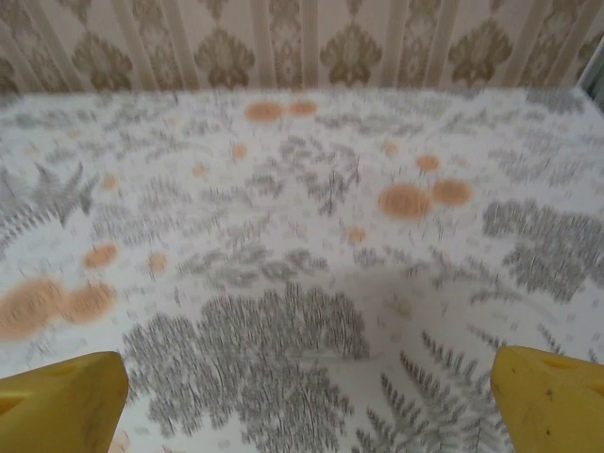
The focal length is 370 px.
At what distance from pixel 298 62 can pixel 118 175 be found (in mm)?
227

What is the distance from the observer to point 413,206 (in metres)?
0.29

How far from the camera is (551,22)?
375mm

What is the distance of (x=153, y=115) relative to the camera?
1.274 feet

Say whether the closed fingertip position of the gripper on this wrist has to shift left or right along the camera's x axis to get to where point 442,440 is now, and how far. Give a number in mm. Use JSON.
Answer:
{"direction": "right", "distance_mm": 70}

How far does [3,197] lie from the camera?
316 millimetres

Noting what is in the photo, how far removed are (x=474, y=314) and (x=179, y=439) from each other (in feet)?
0.62

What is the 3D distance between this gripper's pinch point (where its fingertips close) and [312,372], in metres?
0.13

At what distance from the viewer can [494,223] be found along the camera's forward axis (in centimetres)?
28.1

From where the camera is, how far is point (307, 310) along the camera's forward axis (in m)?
0.24

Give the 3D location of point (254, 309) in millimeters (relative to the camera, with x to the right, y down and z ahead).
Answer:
(-33, 54, 241)

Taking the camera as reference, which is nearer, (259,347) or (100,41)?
(259,347)

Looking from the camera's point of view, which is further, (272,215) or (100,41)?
(100,41)

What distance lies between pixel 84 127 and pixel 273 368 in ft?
1.06

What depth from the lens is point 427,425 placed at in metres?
0.19

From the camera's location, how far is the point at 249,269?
0.856ft

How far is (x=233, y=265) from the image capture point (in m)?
0.26

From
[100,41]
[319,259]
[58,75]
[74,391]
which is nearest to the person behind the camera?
[74,391]

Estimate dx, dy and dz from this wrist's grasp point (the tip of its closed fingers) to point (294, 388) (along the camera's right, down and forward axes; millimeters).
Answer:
(-7, 57, 115)

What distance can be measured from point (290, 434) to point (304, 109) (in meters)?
0.30

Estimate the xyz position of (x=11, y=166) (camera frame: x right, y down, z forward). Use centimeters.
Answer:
(-27.5, -5.6, 34.2)

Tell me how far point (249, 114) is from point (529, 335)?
31.1 cm

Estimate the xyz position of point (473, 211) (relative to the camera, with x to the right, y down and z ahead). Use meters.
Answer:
(0.133, -0.011, 0.289)

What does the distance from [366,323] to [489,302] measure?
0.08 meters

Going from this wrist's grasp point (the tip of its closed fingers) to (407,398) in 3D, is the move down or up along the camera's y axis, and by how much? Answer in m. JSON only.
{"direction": "down", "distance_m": 0.060}

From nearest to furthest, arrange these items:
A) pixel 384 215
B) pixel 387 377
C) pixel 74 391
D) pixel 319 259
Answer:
pixel 74 391 → pixel 387 377 → pixel 319 259 → pixel 384 215
